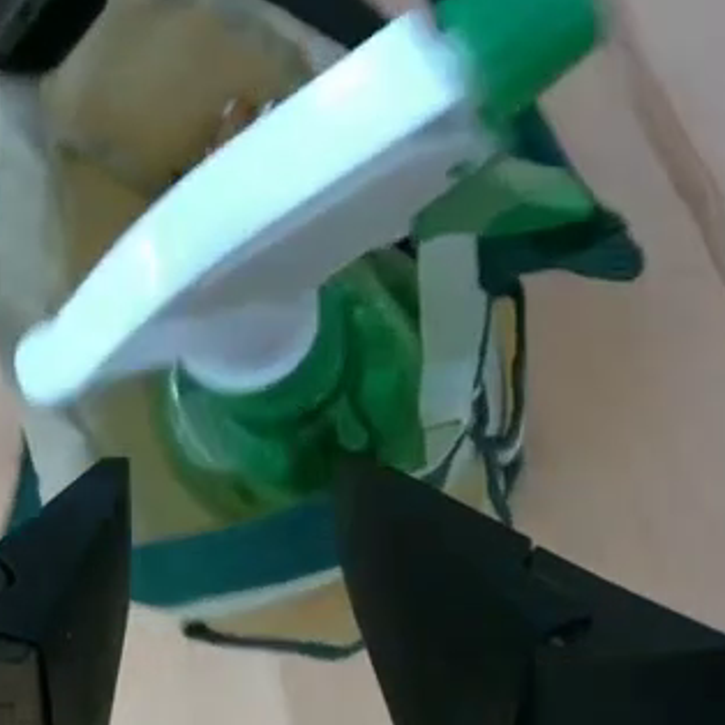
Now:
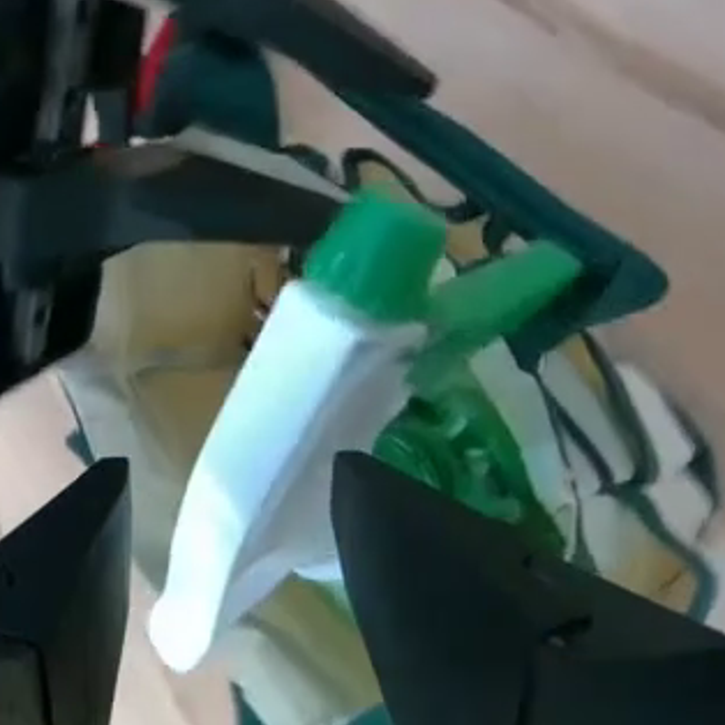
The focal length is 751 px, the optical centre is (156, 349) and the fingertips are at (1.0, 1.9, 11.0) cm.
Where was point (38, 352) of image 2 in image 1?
[4, 48]
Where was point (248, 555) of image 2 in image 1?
[168, 310]
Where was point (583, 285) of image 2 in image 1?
[577, 231]
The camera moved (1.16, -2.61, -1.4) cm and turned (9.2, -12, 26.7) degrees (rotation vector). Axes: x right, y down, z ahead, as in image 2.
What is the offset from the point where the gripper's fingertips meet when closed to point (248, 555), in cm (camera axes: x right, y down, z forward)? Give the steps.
Match in image 1: (168, 310)
Lens distortion: small
Corrected for the turn = (168, 310) rotated by (-9.2, 12, -26.7) degrees = (332, 389)
Shift in y = 389 - 555 = -166 px
Pixels from centre = 389 - 349 = 40 px
Depth = (focal length × move down - pixels from centre × move ahead) / shift = (751 × (-2.61) - 40 × (-1.4)) / (-166) = (-1960.11 - (-56)) / (-166) = -1904.11 / (-166) = 11.5 cm
Right of the camera = (x - centre x) × depth / focal length = (248 - 156) × 11.5 / 751 = 1.4 cm
Down from the camera = (y - centre y) × depth / focal length = (555 - 349) × 11.5 / 751 = 3.2 cm
From the fingertips = (right, down, depth) - fingertips = (1.4, 3.2, 11.5) - (1.0, 1.9, 11.0) = (0.4, 1.3, 0.5) cm
Between the fingers? maybe
